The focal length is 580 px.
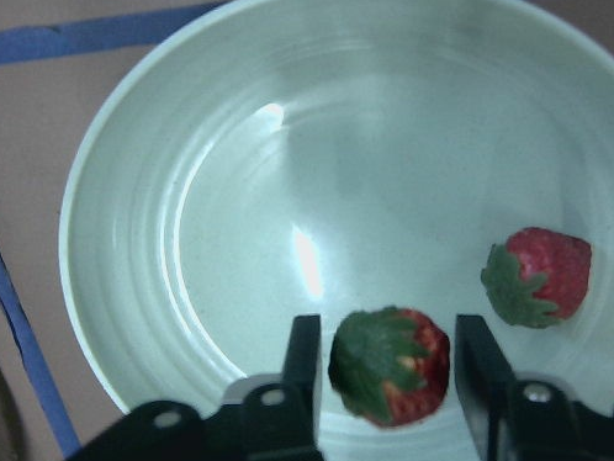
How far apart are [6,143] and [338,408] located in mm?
159

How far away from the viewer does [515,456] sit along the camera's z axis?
0.284ft

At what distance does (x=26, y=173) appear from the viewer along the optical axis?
215mm

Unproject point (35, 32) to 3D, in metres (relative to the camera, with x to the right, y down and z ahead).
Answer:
(-0.089, -0.065, 0.193)

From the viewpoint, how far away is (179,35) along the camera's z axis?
16.5cm

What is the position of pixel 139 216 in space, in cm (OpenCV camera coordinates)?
(-5.8, -0.5, 20.4)

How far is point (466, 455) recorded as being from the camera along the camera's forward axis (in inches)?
8.96

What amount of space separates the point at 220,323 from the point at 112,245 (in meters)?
0.049

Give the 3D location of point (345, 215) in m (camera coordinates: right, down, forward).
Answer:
(0.014, -0.005, 0.202)

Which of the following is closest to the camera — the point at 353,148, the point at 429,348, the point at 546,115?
the point at 429,348

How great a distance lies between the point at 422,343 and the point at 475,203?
65 mm

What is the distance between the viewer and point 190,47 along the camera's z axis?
0.171 meters

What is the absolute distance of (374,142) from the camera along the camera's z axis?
0.189 m

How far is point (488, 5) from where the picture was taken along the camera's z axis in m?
0.148

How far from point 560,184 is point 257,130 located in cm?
10.1

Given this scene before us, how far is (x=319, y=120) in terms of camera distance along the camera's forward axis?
188mm

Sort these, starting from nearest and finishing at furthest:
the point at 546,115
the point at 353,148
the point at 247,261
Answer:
1. the point at 546,115
2. the point at 353,148
3. the point at 247,261

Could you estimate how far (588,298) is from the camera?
0.193 m

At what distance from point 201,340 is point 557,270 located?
5.24 inches

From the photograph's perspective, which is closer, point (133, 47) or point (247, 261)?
point (133, 47)

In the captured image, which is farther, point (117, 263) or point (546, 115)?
point (117, 263)

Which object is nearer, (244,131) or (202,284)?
(244,131)

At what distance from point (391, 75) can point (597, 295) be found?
0.338ft
